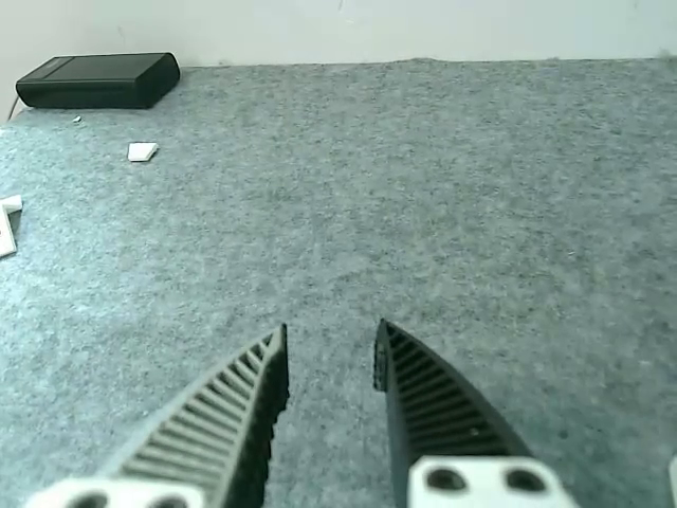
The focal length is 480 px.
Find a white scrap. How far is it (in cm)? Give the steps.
Location: (141, 151)
Opposite edges: (128, 151), (156, 151)
Span in pixels = 156 - 128 = 28 px
Real span ≈ 2.0 cm
Depth = focal length · real span / span in pixels = 480 · 2.0 / 28 = 34.3 cm
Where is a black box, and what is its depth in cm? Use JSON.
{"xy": [101, 79], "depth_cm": 38.5}
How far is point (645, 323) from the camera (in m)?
0.19
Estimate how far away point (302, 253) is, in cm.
23.7
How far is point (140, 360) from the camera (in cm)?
20.5
